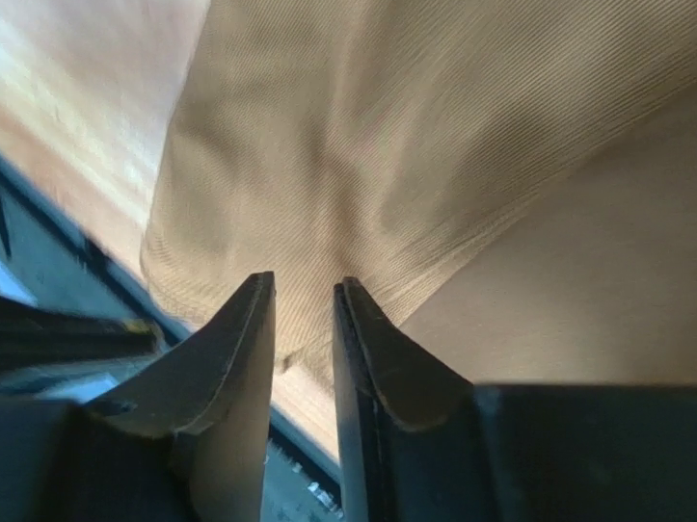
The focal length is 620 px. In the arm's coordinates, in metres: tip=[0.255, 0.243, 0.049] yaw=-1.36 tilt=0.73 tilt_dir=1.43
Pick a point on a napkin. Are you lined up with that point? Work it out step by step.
Napkin: pixel (506, 85)
Going straight down, the gripper lands at: (386, 213)
Offset right in the image ≈ 0.028 m
Offset up in the image ≈ 0.048 m
Image right, in the arm's axes = (cos(yaw), sin(yaw)) = (cos(-1.36), sin(-1.36)) = (0.209, -0.978)
Image up, in the arm's axes = (-sin(yaw), cos(yaw)) = (0.978, 0.209)
Move = offset right × image right + offset up × image up = 0.028 × (0.209, -0.978) + 0.048 × (0.978, 0.209) = (0.053, -0.017) m
New position = tip + move = (0.255, 0.243) + (0.053, -0.017) = (0.308, 0.226) m
Length of the move = √(0.053² + (-0.017)²) = 0.056 m
Lined up (within 0.02 m)? 0.056 ≥ 0.02, so no
